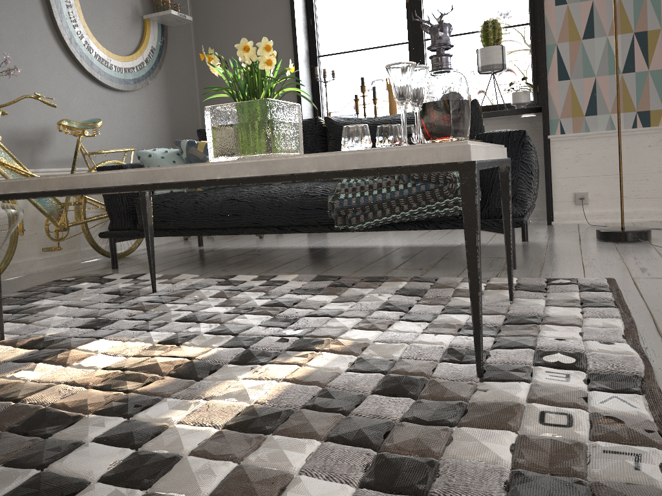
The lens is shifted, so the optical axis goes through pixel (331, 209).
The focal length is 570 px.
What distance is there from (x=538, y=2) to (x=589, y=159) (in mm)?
1081

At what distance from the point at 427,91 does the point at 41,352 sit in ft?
4.32

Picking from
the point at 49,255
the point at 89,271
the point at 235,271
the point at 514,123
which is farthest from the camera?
the point at 514,123

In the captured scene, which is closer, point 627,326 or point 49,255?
point 627,326

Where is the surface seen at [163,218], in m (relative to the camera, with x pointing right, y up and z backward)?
(-0.87, -0.05, -2.97)

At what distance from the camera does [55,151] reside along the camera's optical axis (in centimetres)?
349

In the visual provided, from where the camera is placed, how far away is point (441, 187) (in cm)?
238

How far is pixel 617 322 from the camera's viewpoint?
1.49 m

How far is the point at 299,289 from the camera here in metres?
2.22

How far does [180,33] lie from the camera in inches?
184

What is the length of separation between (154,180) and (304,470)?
860 millimetres

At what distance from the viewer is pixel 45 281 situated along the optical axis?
296cm

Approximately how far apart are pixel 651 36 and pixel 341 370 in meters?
3.32

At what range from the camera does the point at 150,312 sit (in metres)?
2.00

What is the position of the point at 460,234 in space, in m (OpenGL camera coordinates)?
(0.83, -0.16, -3.65)

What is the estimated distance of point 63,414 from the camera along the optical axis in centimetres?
113

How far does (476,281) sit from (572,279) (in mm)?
1054

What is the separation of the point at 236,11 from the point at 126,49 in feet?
3.29

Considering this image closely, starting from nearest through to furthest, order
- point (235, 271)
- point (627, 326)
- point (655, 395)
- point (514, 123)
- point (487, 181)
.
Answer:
point (655, 395), point (627, 326), point (487, 181), point (235, 271), point (514, 123)

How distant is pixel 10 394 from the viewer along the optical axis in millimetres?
1261

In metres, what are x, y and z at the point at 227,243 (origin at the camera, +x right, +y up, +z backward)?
(-0.73, -0.25, -4.04)

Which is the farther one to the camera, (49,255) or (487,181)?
(49,255)
